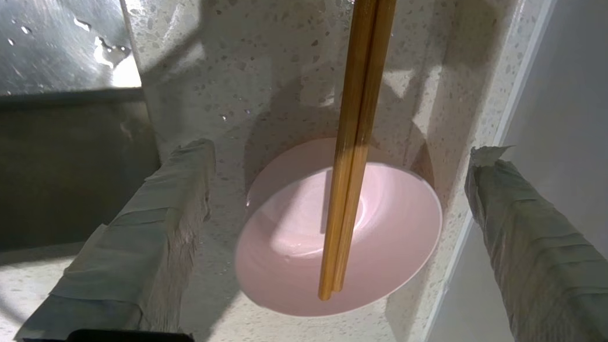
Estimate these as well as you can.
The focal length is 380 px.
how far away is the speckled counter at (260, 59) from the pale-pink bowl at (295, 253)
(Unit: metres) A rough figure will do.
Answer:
The straight-line distance between the pale-pink bowl at (295, 253) and the speckled counter at (260, 59) is 0.14 meters.
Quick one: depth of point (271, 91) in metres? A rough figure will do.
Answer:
The distance between the lens and point (271, 91) is 0.20 meters.
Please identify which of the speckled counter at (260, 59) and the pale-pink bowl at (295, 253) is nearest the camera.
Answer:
Weighing the speckled counter at (260, 59) against the pale-pink bowl at (295, 253) for camera distance, the nearer is the speckled counter.
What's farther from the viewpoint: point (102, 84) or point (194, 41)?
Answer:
Of point (102, 84) and point (194, 41), the more distant from the viewpoint is point (102, 84).
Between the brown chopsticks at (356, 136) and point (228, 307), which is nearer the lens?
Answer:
Of the brown chopsticks at (356, 136) and point (228, 307), the one nearer the lens is the brown chopsticks at (356, 136).
